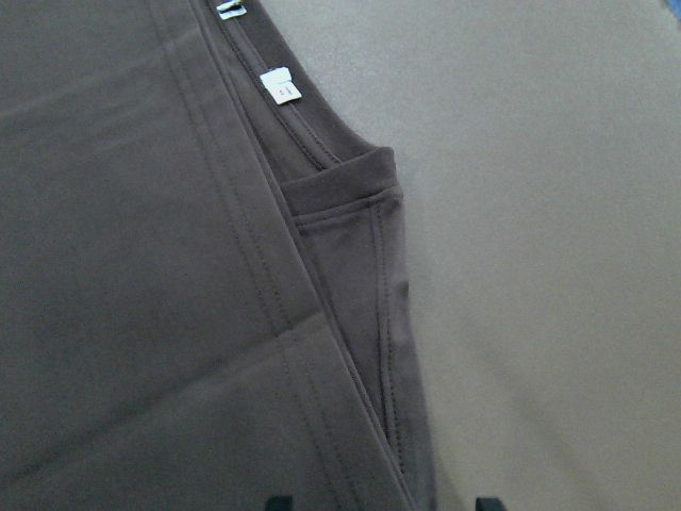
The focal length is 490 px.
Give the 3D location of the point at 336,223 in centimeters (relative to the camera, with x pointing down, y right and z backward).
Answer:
(-1.3, -0.2, -20.2)

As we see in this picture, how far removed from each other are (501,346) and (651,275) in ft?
0.219

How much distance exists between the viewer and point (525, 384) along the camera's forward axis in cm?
17.9

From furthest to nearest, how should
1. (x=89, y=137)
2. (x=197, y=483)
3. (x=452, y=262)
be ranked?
(x=89, y=137) → (x=452, y=262) → (x=197, y=483)

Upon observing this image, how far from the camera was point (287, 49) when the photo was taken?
23.3 centimetres

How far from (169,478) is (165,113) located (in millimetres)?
153

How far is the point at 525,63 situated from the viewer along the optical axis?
0.747ft

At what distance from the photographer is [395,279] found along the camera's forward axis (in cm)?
19.3

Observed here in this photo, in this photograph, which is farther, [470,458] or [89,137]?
[89,137]

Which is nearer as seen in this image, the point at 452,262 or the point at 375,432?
the point at 375,432

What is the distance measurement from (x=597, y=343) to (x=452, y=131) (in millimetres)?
105

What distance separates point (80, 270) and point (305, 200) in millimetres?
96

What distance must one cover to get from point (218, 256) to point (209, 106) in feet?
0.236

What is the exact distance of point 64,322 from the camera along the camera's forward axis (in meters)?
0.193

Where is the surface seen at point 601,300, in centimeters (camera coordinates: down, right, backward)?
(1.8, 10.0, -18.9)

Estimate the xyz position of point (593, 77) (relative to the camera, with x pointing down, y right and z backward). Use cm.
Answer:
(-8.1, 11.5, -22.4)

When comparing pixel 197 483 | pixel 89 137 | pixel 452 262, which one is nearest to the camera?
pixel 197 483

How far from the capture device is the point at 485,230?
201mm

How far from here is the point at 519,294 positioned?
0.191m

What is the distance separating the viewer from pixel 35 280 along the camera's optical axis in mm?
199

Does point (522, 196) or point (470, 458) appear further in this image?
point (522, 196)

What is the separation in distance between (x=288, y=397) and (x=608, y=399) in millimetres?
115

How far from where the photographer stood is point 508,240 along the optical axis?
0.199m
